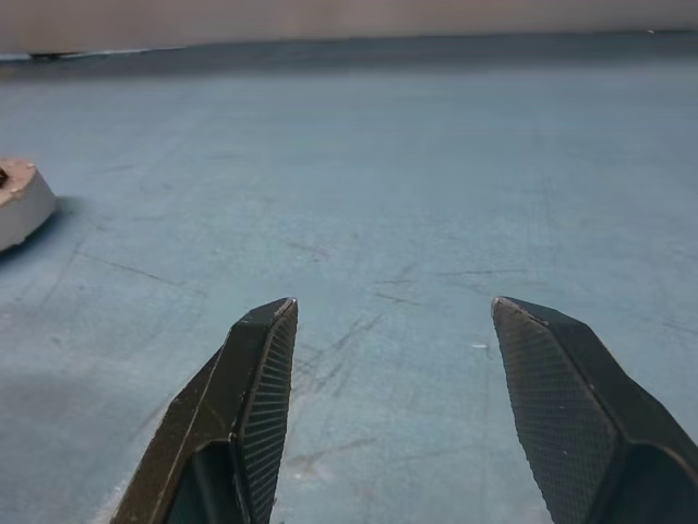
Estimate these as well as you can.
Based on this photo, what's the distance between point (248, 468) and the motor housing at (19, 202)? Give it in centimeters.
29 cm
I'd like to know the distance between point (649, 414) and point (614, 242). Give it in centimeters.
20 cm
how far apart point (660, 428) and point (641, 191)
Give it in centimeters.
26 cm
Does the motor housing at (19, 202) appear closer to the camera than point (248, 468) in this picture?
no
